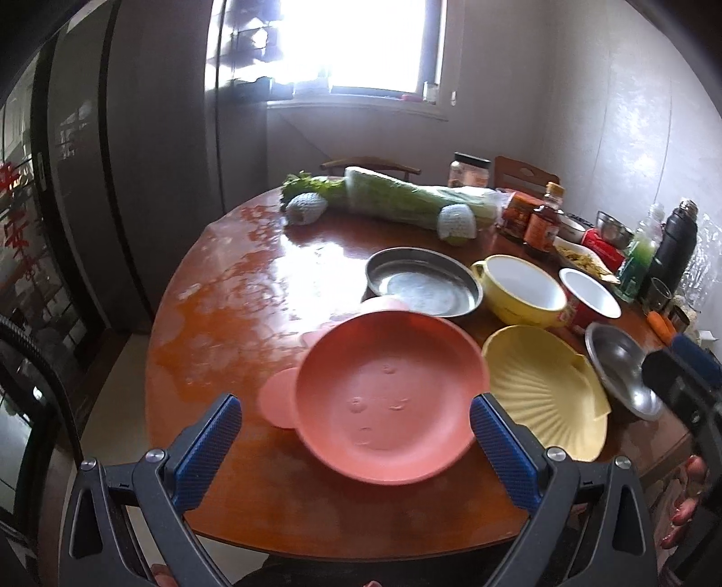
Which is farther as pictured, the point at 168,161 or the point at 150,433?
the point at 168,161

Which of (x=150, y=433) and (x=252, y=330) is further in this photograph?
(x=252, y=330)

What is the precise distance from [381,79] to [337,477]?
5.348 ft

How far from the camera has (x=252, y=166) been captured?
104.4 cm

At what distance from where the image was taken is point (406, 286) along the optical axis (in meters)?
0.329

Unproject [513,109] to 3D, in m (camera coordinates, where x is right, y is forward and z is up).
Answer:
(0.852, 1.027, 1.136)

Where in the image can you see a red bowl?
[589, 298]

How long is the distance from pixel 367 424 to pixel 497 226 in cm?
53.1

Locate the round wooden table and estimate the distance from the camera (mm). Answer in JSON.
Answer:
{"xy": [253, 325], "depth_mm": 256}

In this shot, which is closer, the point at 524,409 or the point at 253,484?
the point at 253,484

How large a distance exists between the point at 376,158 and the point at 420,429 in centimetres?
138.9

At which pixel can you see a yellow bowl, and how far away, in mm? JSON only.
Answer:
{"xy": [524, 289], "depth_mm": 320}

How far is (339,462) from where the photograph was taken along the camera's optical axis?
143 mm

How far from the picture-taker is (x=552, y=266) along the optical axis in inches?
17.51

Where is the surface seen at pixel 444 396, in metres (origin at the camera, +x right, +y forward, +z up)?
(0.067, 0.204, -0.063)

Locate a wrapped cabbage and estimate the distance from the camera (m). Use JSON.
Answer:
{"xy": [406, 199], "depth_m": 0.436}

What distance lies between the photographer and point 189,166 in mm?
664

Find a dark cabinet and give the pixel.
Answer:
[81,181]

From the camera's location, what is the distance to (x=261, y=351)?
0.765 feet

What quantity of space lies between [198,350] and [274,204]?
0.395 metres

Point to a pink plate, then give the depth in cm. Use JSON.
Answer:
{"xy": [388, 402], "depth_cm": 20.0}

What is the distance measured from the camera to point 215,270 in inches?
12.79

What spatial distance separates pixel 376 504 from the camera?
146 millimetres
